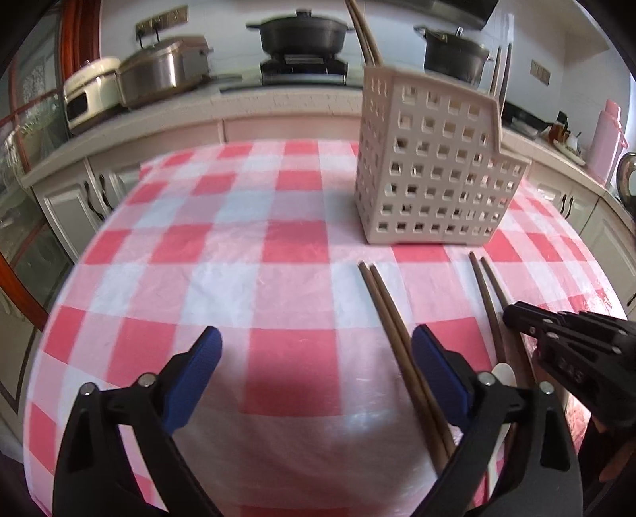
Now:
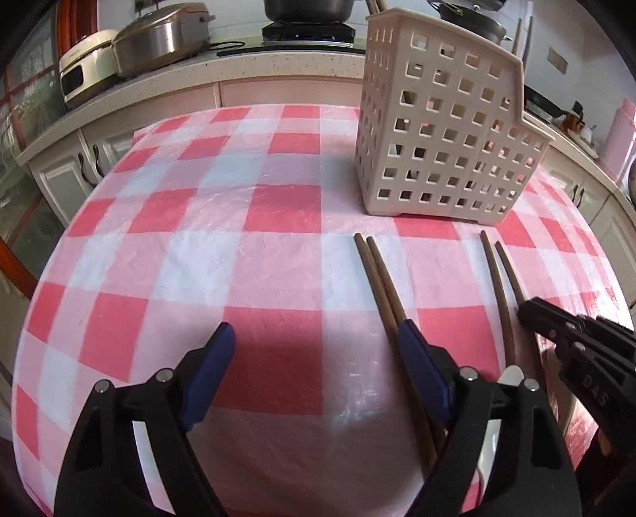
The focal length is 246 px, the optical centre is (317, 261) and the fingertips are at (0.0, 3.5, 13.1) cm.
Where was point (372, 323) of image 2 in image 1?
[378, 337]
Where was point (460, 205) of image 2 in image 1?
[449, 231]
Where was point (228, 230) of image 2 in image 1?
[247, 262]
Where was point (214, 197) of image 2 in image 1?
[230, 232]
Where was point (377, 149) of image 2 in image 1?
[375, 189]
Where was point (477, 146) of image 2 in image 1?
[462, 178]
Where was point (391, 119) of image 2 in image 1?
[387, 163]
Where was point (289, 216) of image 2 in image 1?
[300, 249]
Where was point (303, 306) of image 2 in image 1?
[319, 325]
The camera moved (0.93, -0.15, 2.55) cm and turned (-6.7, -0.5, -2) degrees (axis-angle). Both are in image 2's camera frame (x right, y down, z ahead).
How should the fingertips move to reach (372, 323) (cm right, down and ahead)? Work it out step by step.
Match in image 1: (378, 337)
Lens distortion: too large to triangulate
Estimated depth ≈ 13.2 cm
Right of the camera ≈ 3.1 cm
Down from the camera ≈ 3.5 cm
Offset = (right, down, depth) − fingertips = (3.1, 3.5, 13.2) − (0.0, 3.5, 13.1) = (3.1, 0.0, 0.1) cm
Would the fingertips close on that exact spot? maybe
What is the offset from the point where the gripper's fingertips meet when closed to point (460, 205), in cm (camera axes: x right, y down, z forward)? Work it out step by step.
Match in image 1: (449, 231)
Lens distortion: too large to triangulate
Estimated depth ≈ 17.2 cm
Right of the camera ≈ 11.7 cm
Down from the camera ≈ -4.6 cm
Offset = (right, down, depth) − fingertips = (11.7, -4.6, 17.2) − (0.0, 3.5, 13.1) = (11.7, -8.1, 4.1) cm
Would the fingertips close on that exact spot? no
